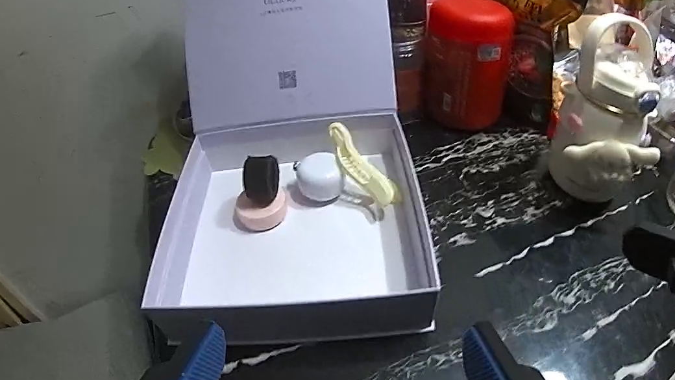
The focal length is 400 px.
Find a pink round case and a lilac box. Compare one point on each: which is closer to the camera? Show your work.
Pink round case: pixel (261, 213), depth ~ 37.1 cm
Lilac box: pixel (293, 312), depth ~ 27.1 cm
Comparison: 27.1 < 37.1
Answer: lilac box
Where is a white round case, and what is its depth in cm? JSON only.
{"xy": [321, 183], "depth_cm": 38.3}
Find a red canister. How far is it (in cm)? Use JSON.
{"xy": [469, 59], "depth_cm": 40.1}
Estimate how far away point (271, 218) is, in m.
0.374
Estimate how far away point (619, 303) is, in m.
0.294
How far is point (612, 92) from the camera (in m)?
0.285
